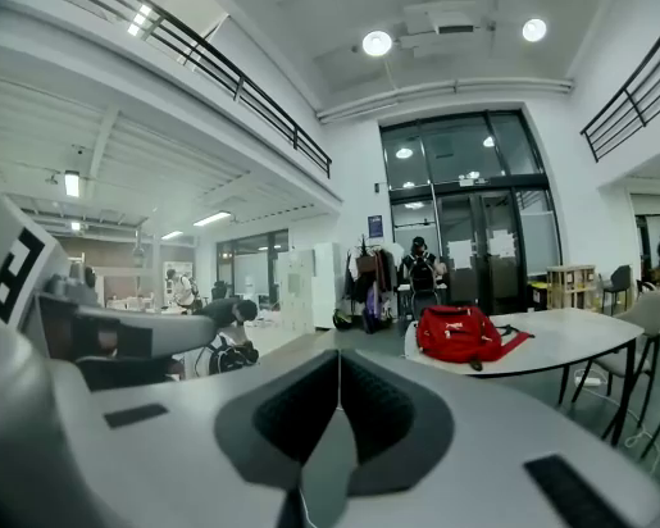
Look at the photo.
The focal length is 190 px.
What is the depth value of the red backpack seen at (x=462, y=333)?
0.70 meters

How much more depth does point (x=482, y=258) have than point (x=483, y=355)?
2.54 meters

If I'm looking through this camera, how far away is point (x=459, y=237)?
3.29 meters

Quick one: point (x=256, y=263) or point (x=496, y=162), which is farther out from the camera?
point (x=256, y=263)

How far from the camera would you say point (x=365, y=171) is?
3.81 meters

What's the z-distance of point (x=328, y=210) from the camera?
3.87 meters

